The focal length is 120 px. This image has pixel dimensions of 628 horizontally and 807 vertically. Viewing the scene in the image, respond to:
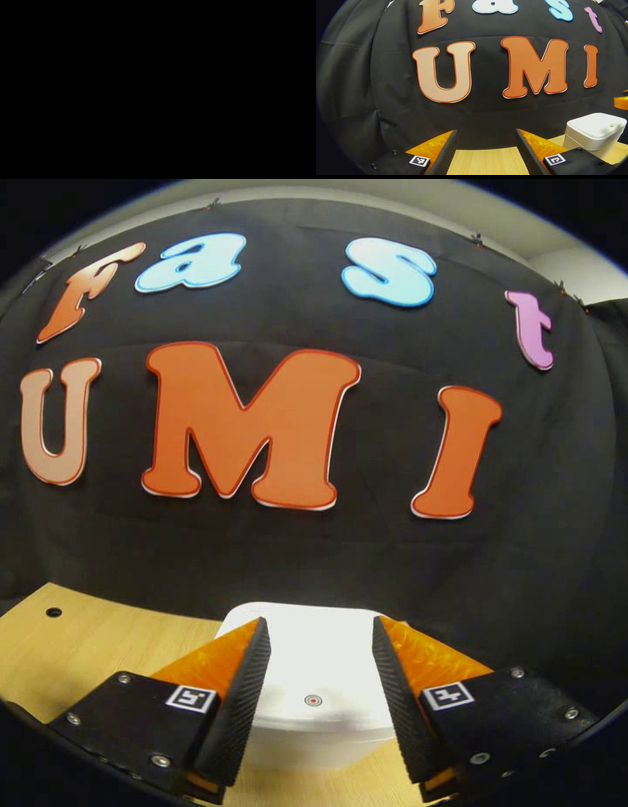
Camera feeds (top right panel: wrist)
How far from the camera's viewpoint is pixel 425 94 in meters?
0.621

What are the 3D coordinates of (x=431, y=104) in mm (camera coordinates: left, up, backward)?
(238, -116, -632)

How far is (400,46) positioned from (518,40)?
0.705 m

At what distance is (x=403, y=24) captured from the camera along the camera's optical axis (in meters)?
0.574

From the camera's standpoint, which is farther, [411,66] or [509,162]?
[411,66]

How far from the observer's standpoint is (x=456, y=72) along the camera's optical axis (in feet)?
1.917

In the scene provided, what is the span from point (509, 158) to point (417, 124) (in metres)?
0.599

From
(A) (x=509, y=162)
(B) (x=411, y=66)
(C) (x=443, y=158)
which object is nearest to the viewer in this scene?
(C) (x=443, y=158)

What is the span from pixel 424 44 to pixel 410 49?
0.366 feet

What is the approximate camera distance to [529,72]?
0.539m

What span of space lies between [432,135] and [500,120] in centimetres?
43.8

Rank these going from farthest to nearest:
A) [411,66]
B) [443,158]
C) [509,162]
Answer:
1. [411,66]
2. [509,162]
3. [443,158]

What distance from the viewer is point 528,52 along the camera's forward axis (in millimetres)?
523

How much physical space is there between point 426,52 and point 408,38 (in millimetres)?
195

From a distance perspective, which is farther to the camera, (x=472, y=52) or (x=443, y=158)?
(x=472, y=52)

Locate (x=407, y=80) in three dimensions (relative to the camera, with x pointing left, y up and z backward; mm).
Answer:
(395, 41, -623)

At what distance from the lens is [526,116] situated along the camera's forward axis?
1.902ft

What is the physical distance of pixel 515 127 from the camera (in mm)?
593

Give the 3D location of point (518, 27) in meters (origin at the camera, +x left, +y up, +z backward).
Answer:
(-0.242, 0.368, -0.504)

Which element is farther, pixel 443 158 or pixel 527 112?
pixel 527 112

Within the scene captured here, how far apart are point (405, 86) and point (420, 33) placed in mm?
375

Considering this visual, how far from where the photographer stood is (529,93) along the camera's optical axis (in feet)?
1.842

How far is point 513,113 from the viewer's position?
0.585 metres
